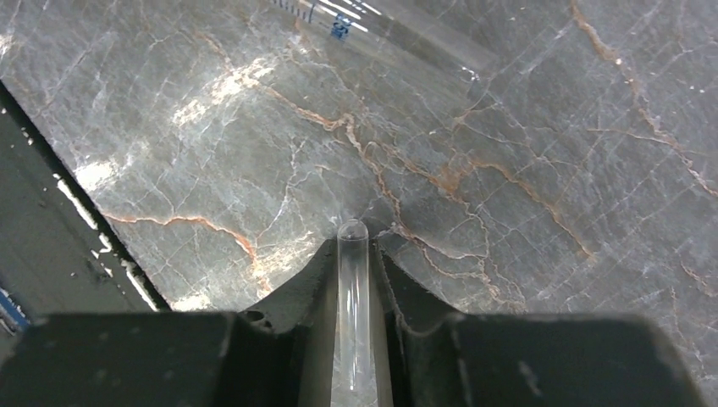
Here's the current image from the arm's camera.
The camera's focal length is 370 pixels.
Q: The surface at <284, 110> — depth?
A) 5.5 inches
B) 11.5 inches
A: A
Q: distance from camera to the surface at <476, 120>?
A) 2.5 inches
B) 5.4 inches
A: B
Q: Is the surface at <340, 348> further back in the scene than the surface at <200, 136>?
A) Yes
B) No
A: A
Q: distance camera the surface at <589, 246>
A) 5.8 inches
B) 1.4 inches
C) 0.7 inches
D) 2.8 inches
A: A
